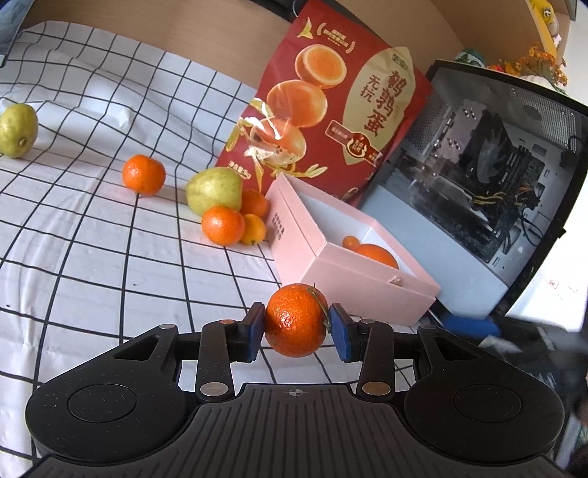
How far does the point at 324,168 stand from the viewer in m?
0.411

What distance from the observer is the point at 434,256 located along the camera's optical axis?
38.0 cm

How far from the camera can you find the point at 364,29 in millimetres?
343

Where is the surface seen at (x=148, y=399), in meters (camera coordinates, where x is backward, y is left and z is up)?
(-0.051, 0.035, -0.038)

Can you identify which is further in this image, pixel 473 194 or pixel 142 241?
pixel 473 194

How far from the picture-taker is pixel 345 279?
253 mm

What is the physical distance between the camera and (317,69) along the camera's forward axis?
1.126ft

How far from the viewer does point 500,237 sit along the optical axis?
320mm

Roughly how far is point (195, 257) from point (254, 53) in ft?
1.175

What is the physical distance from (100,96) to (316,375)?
1.348 feet

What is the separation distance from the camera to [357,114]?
0.385 meters

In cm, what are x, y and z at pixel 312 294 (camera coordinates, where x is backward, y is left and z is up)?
(-14.7, -1.0, -2.8)

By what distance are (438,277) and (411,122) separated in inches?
10.99

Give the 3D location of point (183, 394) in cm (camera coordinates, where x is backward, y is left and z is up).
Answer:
(-5.6, 2.7, -3.7)

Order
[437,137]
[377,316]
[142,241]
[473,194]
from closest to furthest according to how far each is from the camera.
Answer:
[142,241]
[377,316]
[473,194]
[437,137]

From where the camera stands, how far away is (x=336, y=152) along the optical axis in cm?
40.4

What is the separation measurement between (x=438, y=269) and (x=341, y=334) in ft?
1.056

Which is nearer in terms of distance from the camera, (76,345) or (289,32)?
(76,345)

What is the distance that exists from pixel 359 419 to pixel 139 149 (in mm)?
386

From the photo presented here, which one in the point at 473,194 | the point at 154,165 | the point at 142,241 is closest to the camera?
the point at 142,241

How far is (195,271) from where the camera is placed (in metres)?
0.215

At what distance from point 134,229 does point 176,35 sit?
328mm
